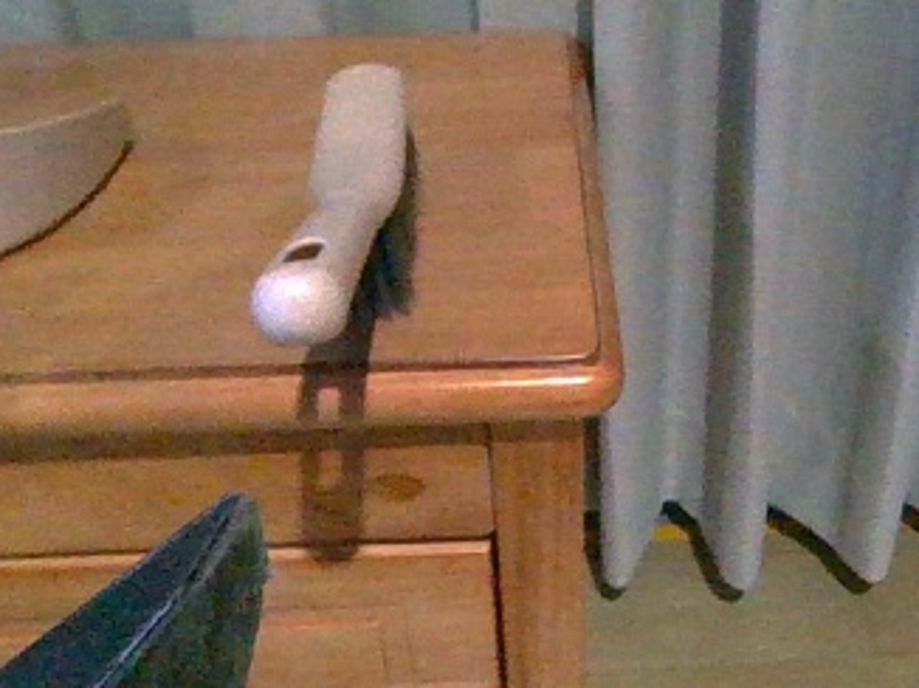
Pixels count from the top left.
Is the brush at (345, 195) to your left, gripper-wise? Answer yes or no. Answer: yes
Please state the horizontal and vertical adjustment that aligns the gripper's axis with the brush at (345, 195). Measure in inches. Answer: 4.3 inches to the left, 4.2 inches down
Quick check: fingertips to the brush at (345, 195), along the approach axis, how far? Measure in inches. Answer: 11.7 inches
